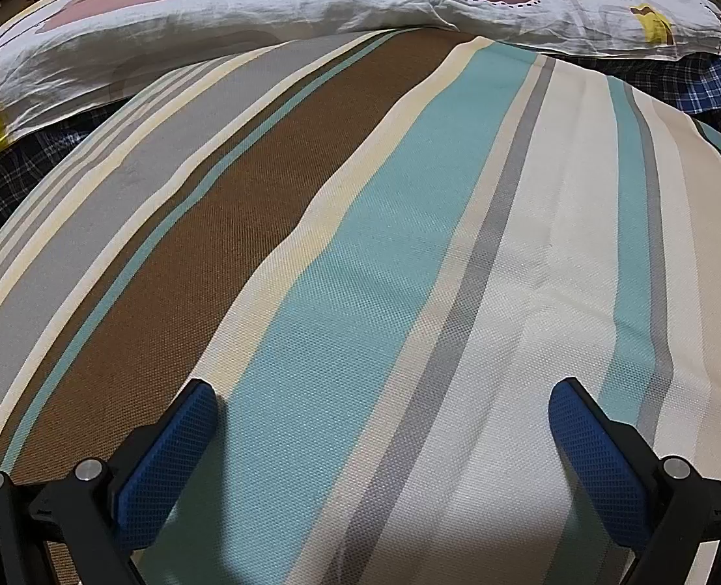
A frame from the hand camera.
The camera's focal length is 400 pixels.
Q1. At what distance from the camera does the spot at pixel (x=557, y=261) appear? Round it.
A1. 5 inches.

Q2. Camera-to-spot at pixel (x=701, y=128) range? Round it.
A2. 9 inches.

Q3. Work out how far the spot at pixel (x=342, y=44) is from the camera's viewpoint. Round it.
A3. 10 inches.

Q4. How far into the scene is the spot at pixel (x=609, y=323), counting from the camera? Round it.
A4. 5 inches.

